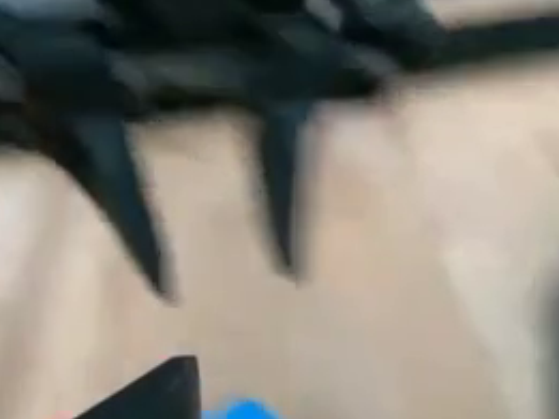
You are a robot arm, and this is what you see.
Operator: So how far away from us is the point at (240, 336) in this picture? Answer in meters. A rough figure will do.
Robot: 0.37
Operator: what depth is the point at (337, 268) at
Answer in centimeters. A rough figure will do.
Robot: 40
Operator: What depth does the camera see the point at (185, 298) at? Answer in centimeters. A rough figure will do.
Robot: 40
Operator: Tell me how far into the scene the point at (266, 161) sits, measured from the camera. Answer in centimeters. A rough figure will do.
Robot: 23
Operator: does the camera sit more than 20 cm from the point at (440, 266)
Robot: yes
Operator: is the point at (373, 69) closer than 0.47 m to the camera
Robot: yes
